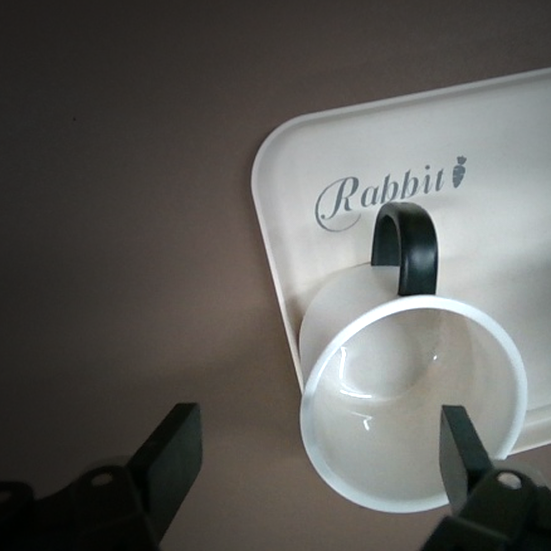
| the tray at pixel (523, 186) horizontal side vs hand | Right. |
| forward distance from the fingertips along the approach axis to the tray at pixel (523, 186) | 12.1cm. |
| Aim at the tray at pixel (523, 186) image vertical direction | Up. |
